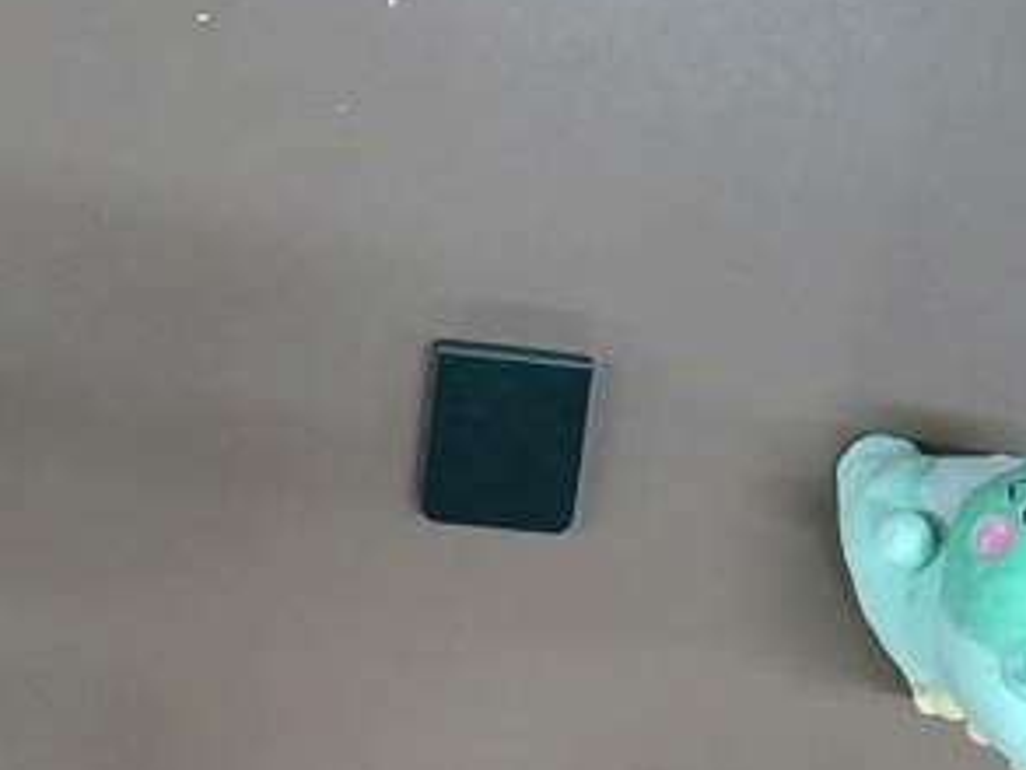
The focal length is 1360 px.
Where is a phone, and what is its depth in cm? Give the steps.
Position in the image: (505, 439)
Endpoints: (495, 530), (513, 349)
Apparent span = sqrt((513 - 495)^2 + (530 - 349)^2) = 182 px
Real span ≈ 8.6 cm
Distance from the camera = focal length * real span / apparent span = 1360 * 8.6 / 182 = 64.3 cm
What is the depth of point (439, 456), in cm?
62.2
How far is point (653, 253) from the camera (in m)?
0.61
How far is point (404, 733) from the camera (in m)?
0.66
